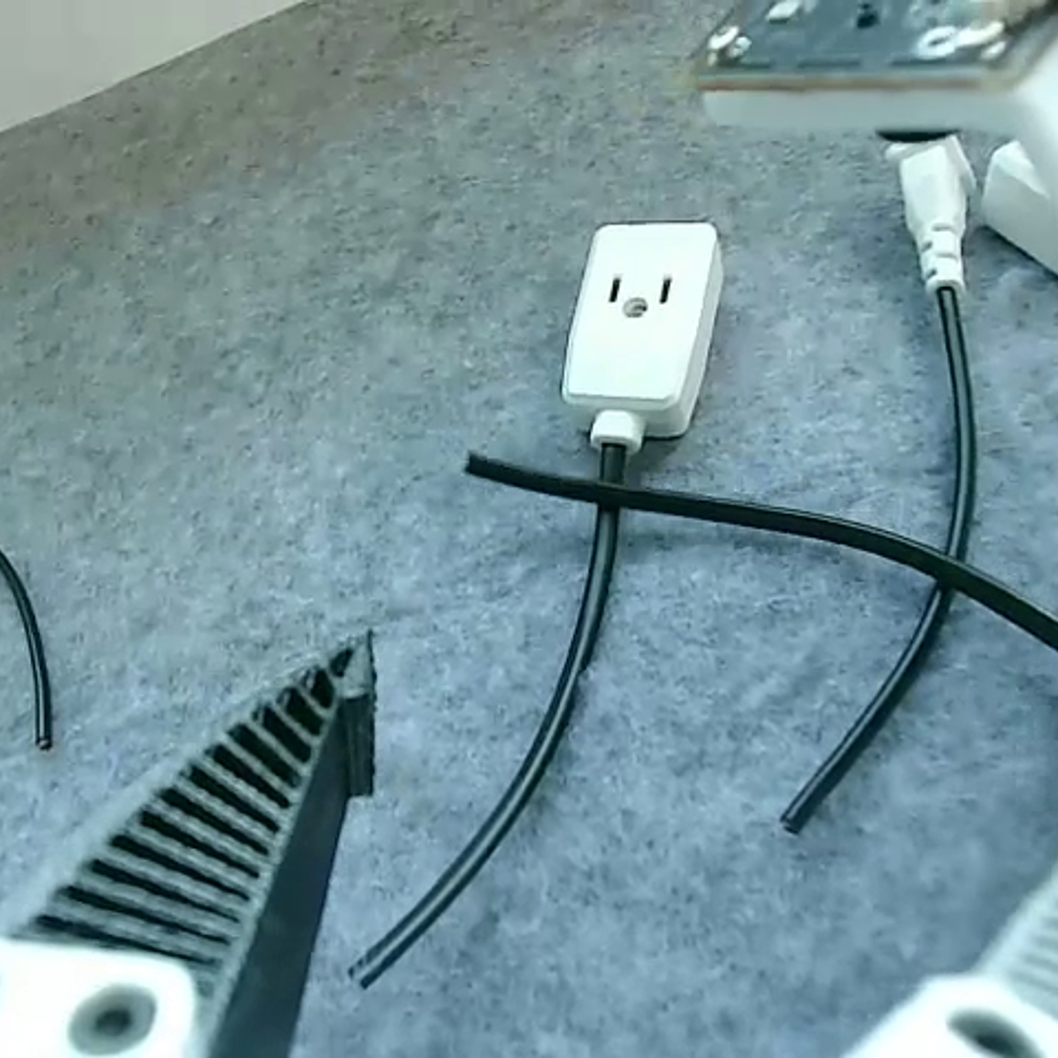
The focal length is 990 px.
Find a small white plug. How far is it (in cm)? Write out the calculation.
Pixel: (933, 170)
Endpoints: (906, 223), (965, 206)
Size in the image = sqrt((965 - 906)^2 + (223 - 206)^2) = 61 px
Real size ≈ 1.4 cm
Distance from the camera = focal length * real size / size in the image = 990 * 1.4 / 61 = 22.7 cm
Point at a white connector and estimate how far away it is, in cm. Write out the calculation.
Pixel: (649, 298)
Endpoints: (573, 317), (709, 345)
Size in the image = sqrt((709 - 573)^2 + (345 - 317)^2) = 139 px
Real size ≈ 3.2 cm
Distance from the camera = focal length * real size / size in the image = 990 * 3.2 / 139 = 22.8 cm
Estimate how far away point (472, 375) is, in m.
0.26
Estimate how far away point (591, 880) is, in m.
0.18
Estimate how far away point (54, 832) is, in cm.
22.7
